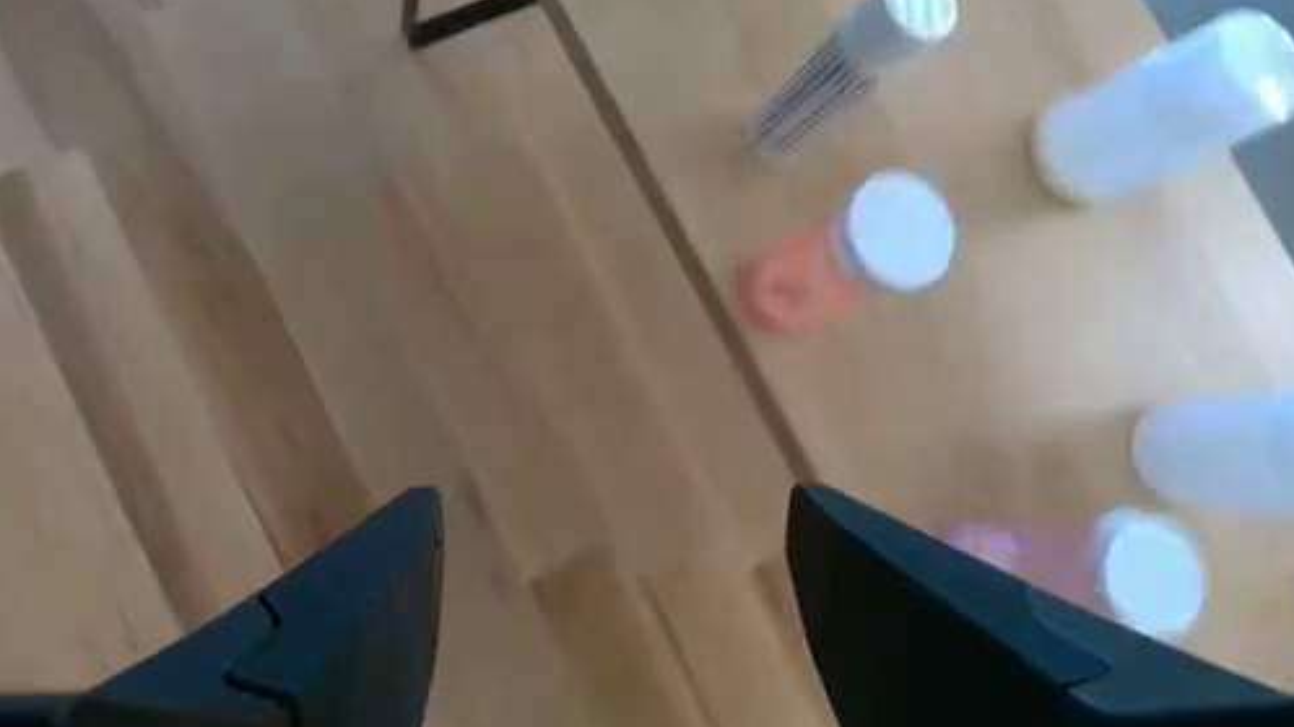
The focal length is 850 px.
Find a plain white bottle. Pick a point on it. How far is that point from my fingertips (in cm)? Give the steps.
Where the fingertips would meet: pixel (631, 520), depth ~ 10.9 cm
Plain white bottle: pixel (1217, 86), depth ~ 21.1 cm
Ahead = object depth - fingertip depth = 21.1 - 10.9 = 10.2 cm
Right of the fingertips ~ 15.9 cm
Down from the fingertips ~ -9.2 cm
Distance = sqrt(ahead**2 + right**2 + down**2) = sqrt(10.2**2 + 15.9**2 + (-9.2)**2) = 21.0 cm
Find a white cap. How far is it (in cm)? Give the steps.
Pixel: (900, 219)
Edge pixels: (899, 172), (899, 289)
Span in pixels = 289 - 172 = 117 px
Physical span ~ 2.6 cm
Depth = focal length * physical span / span in pixels = 850 * 2.6 / 117 = 18.9 cm
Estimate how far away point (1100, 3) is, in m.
0.287
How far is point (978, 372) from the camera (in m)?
0.254
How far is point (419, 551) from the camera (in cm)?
8.7
